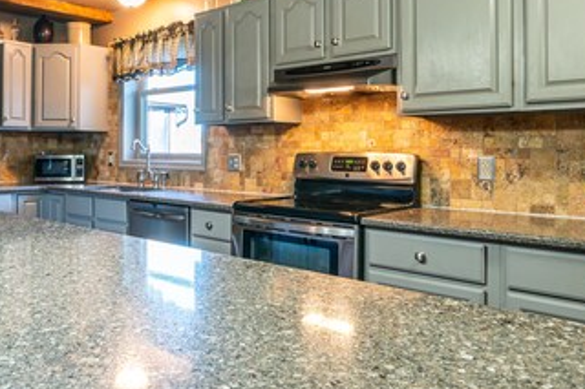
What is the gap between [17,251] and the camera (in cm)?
141

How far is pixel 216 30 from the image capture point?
3497 millimetres

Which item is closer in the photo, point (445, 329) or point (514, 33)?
point (445, 329)

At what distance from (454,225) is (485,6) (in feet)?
3.15

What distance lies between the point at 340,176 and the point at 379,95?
50 centimetres

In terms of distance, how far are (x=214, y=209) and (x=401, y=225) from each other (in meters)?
1.15

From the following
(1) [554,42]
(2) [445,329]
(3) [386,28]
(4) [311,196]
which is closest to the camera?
(2) [445,329]

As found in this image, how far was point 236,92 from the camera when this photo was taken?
11.2 ft

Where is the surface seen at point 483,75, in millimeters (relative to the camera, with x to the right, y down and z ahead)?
(806, -524, 2538)

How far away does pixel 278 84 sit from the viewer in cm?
319

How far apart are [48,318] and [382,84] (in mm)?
2207

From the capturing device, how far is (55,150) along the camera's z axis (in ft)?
16.4

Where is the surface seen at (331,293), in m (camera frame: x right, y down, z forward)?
(0.07, 0.19, 1.14)

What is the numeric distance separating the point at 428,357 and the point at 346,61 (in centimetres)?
229

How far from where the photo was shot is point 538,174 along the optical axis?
273 cm

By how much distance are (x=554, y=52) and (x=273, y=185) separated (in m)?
1.82

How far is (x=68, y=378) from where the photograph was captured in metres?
0.66

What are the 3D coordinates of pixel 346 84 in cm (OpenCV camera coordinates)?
(26, -57, 290)

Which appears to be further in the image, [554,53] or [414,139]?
[414,139]

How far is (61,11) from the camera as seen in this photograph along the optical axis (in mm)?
4419

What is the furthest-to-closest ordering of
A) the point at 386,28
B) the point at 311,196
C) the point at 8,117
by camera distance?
the point at 8,117 → the point at 311,196 → the point at 386,28

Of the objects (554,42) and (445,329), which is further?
(554,42)

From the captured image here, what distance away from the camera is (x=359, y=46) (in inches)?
113
